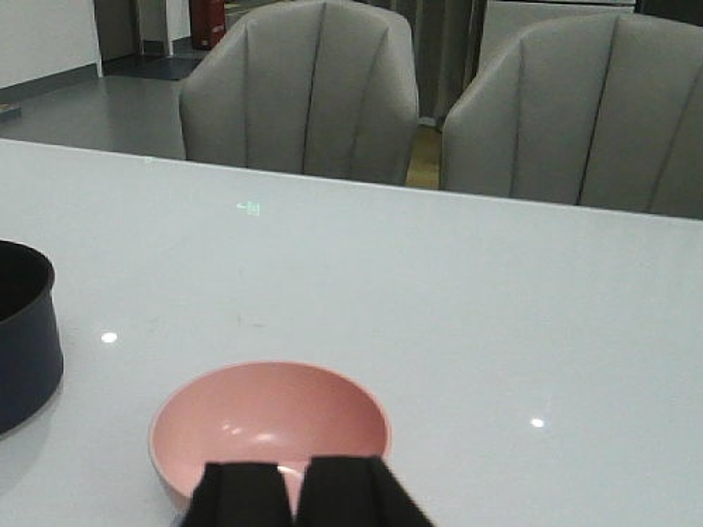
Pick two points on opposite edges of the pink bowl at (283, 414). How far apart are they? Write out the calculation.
Real size ≈ 13.3 cm
Edge pixels: (151, 437), (389, 431)
Size in the image = √((389 - 151)² + (437 - 431)²) = 238 px
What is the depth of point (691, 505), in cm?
41.2
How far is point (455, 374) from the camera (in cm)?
53.0
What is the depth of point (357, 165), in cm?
132.6
